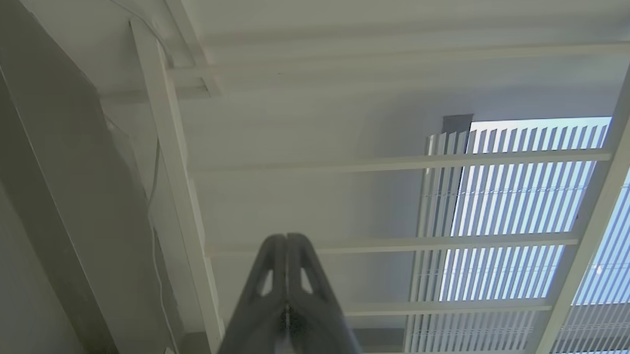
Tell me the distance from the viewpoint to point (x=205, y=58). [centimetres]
approximately 73.2 centimetres
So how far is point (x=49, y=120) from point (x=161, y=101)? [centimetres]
approximately 20.1 centimetres
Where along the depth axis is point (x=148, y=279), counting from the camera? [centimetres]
approximately 100.9 centimetres
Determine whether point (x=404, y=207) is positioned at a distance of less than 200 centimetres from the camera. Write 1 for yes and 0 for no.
1
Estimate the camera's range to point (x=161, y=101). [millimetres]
approximately 719 millimetres
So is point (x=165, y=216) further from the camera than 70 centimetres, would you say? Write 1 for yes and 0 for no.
1
